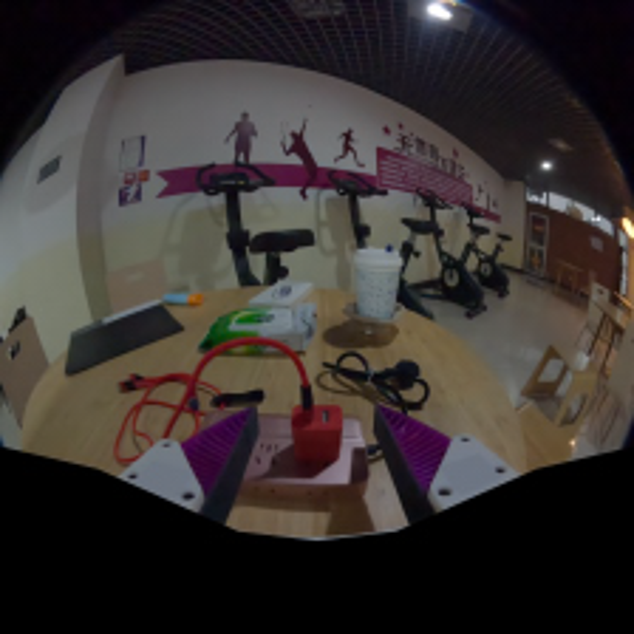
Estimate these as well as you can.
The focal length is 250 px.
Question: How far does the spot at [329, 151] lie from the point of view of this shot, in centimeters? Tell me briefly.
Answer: That's 200 centimeters.

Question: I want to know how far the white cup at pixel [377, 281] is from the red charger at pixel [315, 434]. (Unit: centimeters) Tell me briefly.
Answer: Somewhere around 30 centimeters.

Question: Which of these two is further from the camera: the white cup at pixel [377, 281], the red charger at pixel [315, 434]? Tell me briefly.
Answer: Farther: the white cup

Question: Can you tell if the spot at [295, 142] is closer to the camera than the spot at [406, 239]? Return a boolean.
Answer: True

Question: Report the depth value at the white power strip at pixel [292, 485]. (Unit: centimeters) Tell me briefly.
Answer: Close to 16 centimeters.

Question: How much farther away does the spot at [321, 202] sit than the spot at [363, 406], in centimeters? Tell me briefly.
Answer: About 188 centimeters.

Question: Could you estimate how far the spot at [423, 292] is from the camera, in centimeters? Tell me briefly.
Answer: It's about 315 centimeters away.

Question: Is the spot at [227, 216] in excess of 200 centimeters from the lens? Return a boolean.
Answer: False

